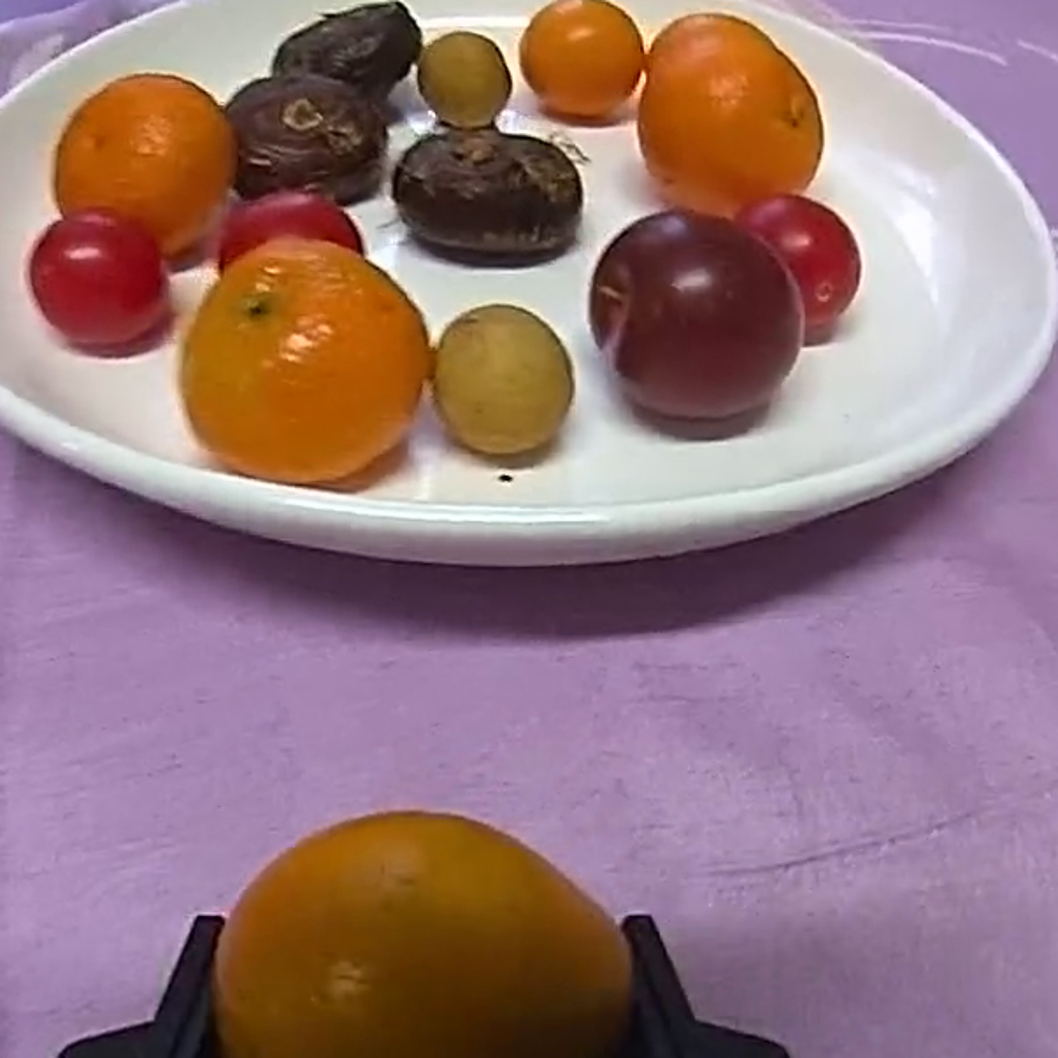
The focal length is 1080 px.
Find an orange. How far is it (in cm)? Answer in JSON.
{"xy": [420, 988], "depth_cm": 9.2}
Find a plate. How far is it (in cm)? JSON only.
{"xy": [946, 332], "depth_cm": 20.4}
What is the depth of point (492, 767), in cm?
16.5
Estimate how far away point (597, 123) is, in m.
0.269
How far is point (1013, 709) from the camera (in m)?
0.168
